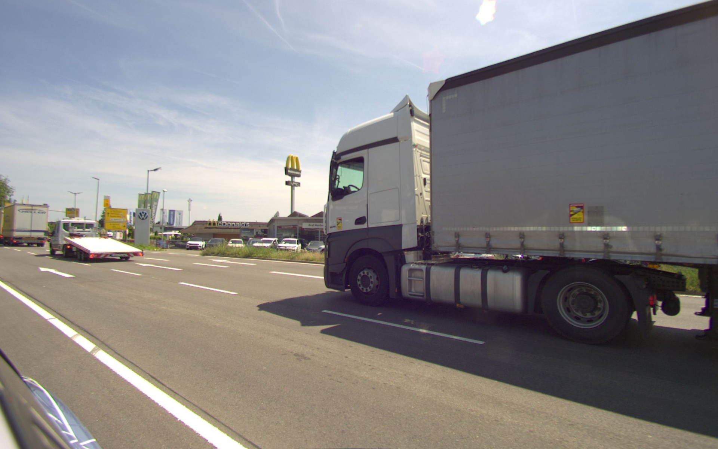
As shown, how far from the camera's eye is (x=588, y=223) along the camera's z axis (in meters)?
4.82

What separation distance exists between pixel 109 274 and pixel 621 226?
14283mm

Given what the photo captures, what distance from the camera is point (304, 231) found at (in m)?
39.1

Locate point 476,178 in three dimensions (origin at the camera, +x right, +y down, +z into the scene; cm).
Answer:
(268, -95, 812)

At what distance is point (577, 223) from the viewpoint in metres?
4.90

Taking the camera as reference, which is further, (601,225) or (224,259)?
(224,259)

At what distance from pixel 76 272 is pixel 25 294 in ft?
19.0

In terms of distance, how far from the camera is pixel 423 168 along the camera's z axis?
21.4ft

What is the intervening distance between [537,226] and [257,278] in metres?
8.84

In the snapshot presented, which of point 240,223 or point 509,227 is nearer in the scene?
point 509,227

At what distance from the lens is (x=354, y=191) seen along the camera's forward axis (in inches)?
296

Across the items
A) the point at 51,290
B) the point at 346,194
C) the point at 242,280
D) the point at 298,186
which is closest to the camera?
the point at 346,194

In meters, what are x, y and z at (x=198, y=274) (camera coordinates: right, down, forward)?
(-5.35, 1.73, 12.91)

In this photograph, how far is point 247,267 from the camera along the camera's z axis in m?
16.1

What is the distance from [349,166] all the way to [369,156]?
470mm

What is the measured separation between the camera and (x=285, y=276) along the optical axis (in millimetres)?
12501

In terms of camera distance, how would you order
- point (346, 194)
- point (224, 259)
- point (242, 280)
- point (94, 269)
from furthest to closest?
point (224, 259) → point (94, 269) → point (242, 280) → point (346, 194)

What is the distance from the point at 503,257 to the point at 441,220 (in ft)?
5.92

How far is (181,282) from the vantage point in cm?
1065

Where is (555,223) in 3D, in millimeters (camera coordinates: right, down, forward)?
(2741, 5, 5071)

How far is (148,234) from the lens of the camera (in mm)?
38831

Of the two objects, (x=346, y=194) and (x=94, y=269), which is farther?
(x=94, y=269)

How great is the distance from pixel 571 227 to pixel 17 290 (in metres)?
11.9
